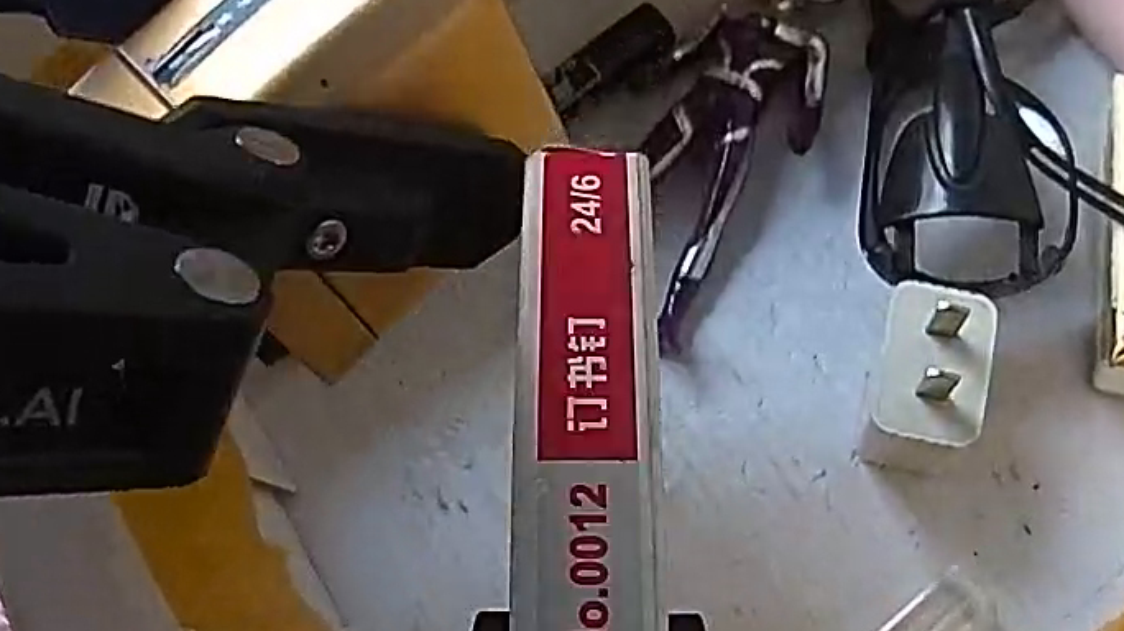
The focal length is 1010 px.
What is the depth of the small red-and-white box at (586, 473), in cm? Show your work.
Real size ≈ 1.3 cm
Endpoints: (513, 473), (658, 473)
Apparent size = 658 − 513 = 145 px
Depth = focal length × real size ÷ apparent size = 1010 × 1.3 ÷ 145 = 9.1 cm
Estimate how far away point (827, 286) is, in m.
0.239
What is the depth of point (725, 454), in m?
0.235
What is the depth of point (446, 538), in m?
0.241
